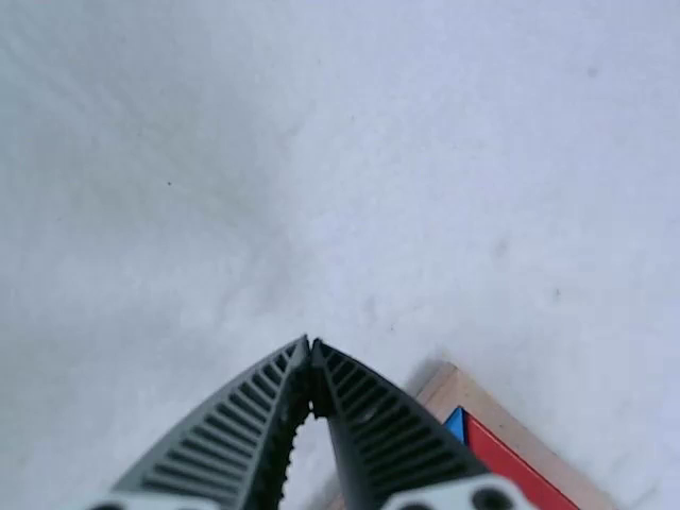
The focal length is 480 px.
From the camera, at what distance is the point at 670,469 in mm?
192

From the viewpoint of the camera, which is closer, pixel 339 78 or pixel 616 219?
pixel 339 78

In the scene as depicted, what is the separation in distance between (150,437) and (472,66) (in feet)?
0.542

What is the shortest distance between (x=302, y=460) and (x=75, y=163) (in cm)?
12.1

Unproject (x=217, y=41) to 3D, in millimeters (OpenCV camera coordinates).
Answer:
(-39, -68, 153)

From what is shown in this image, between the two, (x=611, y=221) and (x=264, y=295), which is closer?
(x=264, y=295)

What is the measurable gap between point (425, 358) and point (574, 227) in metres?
0.074

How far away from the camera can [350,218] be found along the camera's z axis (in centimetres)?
16.4

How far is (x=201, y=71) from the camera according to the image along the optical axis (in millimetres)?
153

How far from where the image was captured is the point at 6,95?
14.3 centimetres

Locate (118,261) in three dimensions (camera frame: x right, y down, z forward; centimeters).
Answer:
(-7.0, 0.2, 15.1)

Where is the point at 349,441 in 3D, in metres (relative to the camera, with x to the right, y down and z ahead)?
(0.002, 0.035, 0.091)

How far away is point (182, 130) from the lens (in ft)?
0.501

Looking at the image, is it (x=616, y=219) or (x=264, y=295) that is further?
(x=616, y=219)

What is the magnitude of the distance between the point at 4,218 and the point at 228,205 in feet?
0.217

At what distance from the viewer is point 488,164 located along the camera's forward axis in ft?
0.563

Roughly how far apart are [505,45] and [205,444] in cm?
16.0

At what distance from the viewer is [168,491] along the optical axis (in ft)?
0.256

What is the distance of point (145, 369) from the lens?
0.506ft

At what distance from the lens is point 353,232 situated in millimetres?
164

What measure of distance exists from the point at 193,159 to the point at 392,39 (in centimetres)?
7.8
